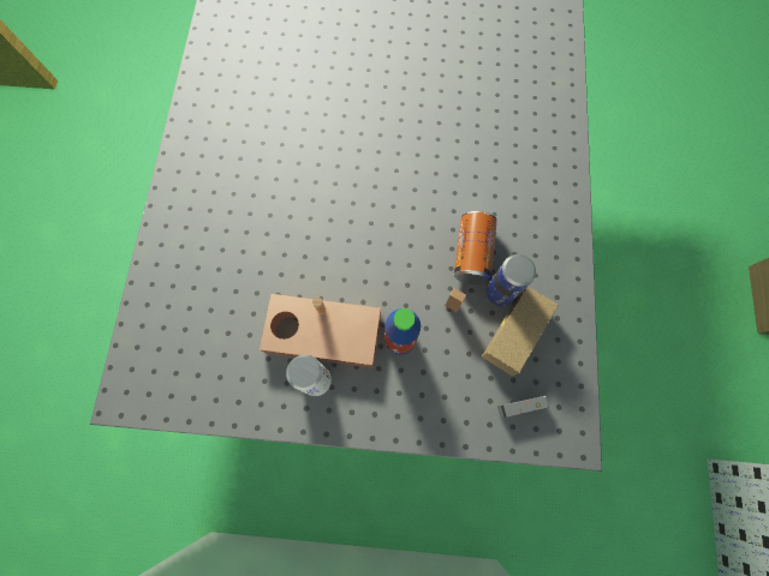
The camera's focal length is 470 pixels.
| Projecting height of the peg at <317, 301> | 57 mm |
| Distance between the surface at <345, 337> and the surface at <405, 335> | 135 mm |
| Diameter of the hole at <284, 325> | 49 mm |
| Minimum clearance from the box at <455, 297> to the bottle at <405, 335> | 74 mm |
